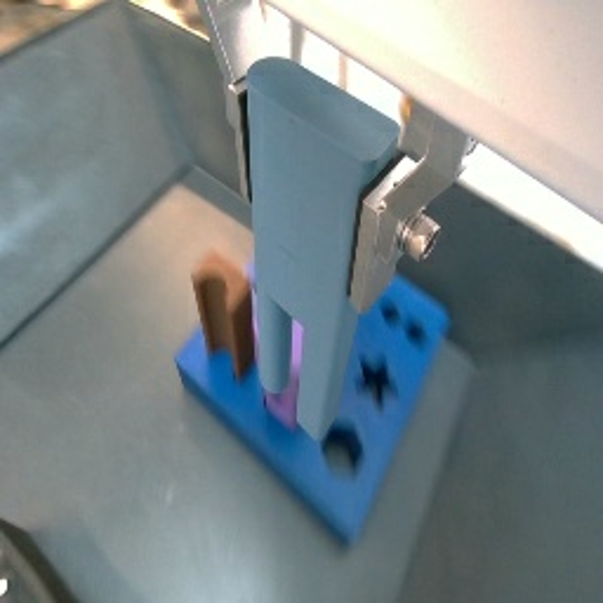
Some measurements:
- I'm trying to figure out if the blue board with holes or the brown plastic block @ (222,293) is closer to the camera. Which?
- The brown plastic block is closer to the camera.
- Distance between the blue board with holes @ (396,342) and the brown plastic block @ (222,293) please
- Somewhere around 205mm.
